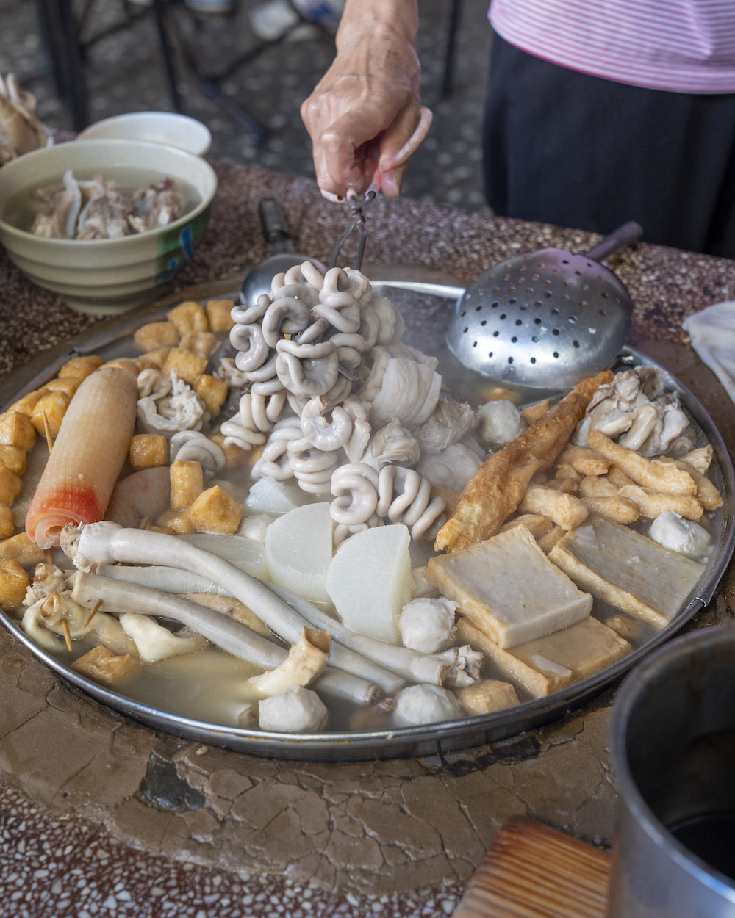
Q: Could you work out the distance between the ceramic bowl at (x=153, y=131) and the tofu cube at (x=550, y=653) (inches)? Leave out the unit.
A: 29.2
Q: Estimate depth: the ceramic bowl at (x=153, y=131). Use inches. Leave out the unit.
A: 50.0
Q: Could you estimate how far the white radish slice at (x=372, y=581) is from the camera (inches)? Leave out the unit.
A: 31.8
